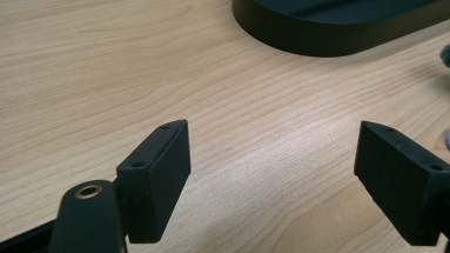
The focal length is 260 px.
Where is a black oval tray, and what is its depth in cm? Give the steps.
Position in the image: (336, 14)
Edges: (236, 18), (447, 18)
Apparent size = 447 − 236 = 211 px
Real size ≈ 20.6 cm
Depth = focal length × real size ÷ apparent size = 260 × 20.6 ÷ 211 = 25.4 cm
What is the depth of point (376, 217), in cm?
13.1
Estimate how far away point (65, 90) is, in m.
0.17
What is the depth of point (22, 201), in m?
0.13
